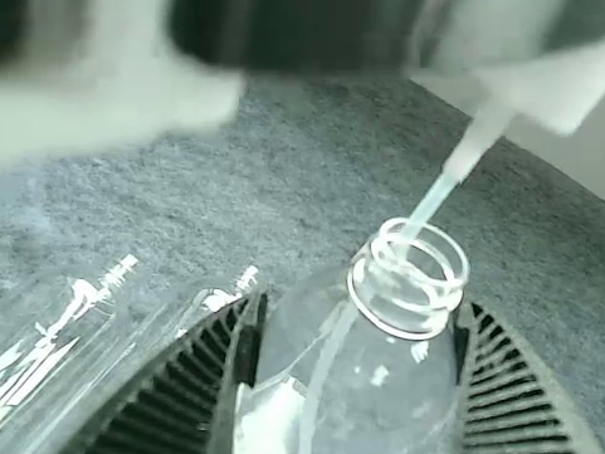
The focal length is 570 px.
Prompt: Report the depth value at pixel [106, 200]. Measure in cm. Number only.
Response: 28

Prompt: depth from camera for pixel [333, 89]
Measure in cm. Number only.
Response: 43

Prompt: distance from pixel [273, 196] to the bottle seen at [357, 389] in cm? Number only.
Response: 22

Prompt: Depth reading at the bottle seen at [357, 389] in cm? Number only.
Response: 11

Prompt: Checking: how far is pixel [567, 379] from my camera right now in cm? Number only.
Response: 29

Prompt: How much larger is the depth of pixel [273, 196] than that of pixel [501, 452] in cm? Number only.
Response: 23

